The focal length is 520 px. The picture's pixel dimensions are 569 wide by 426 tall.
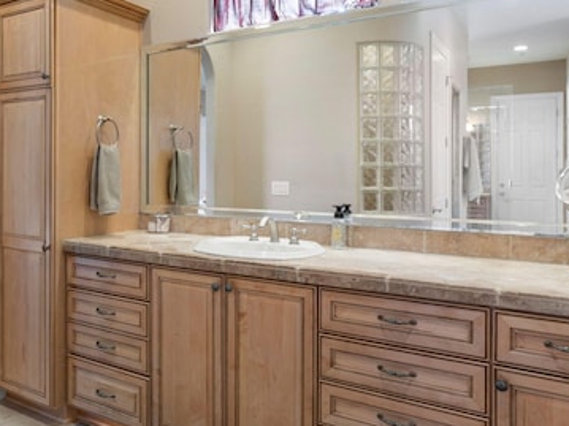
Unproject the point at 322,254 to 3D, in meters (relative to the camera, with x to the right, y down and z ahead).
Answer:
(0.15, 0.17, 2.26)

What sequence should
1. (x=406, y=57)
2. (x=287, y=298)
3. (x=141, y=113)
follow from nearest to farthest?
1. (x=287, y=298)
2. (x=406, y=57)
3. (x=141, y=113)

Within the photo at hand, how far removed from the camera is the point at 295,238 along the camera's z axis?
2.43m

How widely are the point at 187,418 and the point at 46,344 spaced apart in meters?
0.84

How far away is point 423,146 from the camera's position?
232cm

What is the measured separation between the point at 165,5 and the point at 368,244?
176 centimetres

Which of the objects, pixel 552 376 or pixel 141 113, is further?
pixel 141 113

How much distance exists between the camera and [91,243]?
238 cm

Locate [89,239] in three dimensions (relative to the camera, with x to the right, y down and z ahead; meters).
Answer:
(-0.97, 0.13, 2.48)

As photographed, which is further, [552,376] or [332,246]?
[332,246]

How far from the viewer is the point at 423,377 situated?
1768 millimetres

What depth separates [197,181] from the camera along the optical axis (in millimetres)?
2852

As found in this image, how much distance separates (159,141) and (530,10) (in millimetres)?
1885

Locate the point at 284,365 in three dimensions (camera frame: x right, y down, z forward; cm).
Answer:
(-1, 56, 199)

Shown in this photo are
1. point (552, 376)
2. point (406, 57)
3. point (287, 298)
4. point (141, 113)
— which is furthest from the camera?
point (141, 113)

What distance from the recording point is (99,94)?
2632mm

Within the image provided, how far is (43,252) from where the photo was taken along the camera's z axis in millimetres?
2432

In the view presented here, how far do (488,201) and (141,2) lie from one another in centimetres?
217

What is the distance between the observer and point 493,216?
223 cm

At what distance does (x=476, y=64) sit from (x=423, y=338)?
45.0 inches

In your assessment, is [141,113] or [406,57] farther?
[141,113]

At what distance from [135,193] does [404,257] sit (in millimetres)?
1554

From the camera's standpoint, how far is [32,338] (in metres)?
2.49
